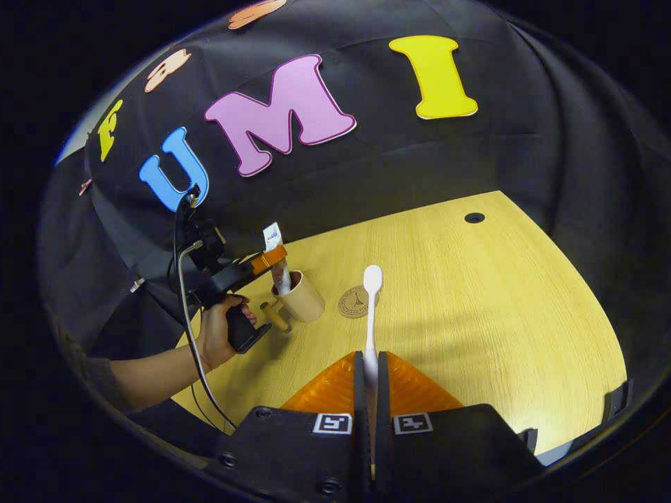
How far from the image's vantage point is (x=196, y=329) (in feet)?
2.252

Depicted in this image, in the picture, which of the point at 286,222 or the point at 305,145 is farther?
the point at 286,222

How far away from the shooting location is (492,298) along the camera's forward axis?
0.300 metres

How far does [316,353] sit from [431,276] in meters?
0.282

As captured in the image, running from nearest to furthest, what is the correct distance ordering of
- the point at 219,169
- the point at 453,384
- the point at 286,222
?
the point at 453,384 → the point at 219,169 → the point at 286,222

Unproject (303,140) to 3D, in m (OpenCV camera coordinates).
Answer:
(-0.092, -0.329, 0.523)

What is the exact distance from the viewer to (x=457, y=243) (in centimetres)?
45.2

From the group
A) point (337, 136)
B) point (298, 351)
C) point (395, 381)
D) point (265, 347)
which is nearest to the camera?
point (395, 381)

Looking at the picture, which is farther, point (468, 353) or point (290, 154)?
point (290, 154)

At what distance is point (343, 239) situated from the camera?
0.685 meters

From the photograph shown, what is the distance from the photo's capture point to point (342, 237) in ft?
2.297

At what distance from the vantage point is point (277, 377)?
367mm

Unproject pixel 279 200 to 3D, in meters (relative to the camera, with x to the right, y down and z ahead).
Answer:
(-0.179, -0.182, 0.675)

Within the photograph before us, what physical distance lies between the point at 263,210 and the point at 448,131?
61.7 cm

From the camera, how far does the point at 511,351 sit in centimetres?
21.1

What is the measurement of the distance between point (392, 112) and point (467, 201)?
36.3 cm

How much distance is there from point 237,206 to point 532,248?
82.9 cm

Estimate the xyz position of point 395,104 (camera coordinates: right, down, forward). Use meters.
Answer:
(0.131, -0.411, 0.425)

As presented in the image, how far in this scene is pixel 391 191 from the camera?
0.625 metres

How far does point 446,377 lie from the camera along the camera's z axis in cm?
23.5

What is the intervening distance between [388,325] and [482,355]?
175 millimetres

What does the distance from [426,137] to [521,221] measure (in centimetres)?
34.1

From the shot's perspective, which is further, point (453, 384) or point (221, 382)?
point (221, 382)
